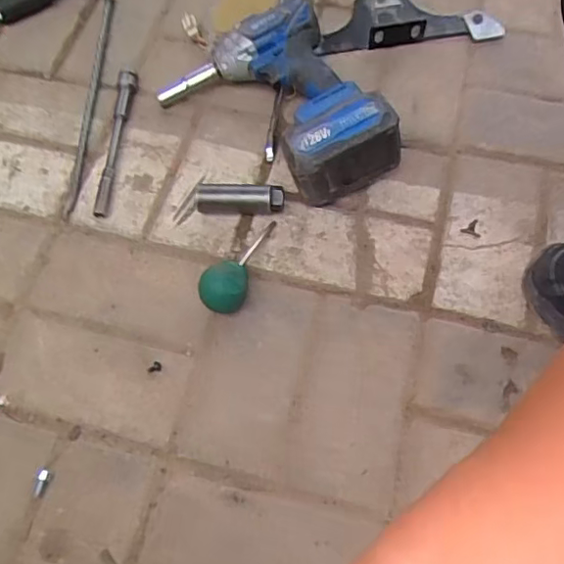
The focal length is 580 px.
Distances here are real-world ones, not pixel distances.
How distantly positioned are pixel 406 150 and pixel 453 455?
32.2cm

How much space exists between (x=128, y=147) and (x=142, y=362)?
0.832 feet

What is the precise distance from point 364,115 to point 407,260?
14.9 cm

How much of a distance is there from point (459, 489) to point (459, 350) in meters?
0.343

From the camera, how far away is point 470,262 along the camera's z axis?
0.582 meters

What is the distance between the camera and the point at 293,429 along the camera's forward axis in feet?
1.729

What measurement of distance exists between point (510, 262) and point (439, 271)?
7.0 centimetres

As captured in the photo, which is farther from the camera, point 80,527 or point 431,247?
point 431,247

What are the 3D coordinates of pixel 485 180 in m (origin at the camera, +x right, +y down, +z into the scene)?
(0.216, -0.108, 0.621)

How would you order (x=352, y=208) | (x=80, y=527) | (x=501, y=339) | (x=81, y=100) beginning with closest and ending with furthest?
(x=80, y=527) < (x=501, y=339) < (x=352, y=208) < (x=81, y=100)

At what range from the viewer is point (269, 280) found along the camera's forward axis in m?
0.584

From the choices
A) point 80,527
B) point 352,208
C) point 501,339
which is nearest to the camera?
point 80,527

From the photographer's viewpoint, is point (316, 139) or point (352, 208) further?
point (352, 208)

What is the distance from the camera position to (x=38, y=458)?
20.47 inches

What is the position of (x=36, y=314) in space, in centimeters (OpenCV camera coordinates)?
(-24.4, 3.3, 57.9)

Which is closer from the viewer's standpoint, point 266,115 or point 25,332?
point 25,332

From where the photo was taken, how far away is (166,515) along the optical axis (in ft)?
1.630

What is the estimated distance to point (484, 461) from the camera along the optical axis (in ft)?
0.754

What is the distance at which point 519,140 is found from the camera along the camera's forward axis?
2.099ft

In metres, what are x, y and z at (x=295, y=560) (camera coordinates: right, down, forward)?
(0.011, 0.229, 0.479)

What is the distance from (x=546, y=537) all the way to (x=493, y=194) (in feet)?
1.525

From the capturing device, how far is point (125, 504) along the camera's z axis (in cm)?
50.1

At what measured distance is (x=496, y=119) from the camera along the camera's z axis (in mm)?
651
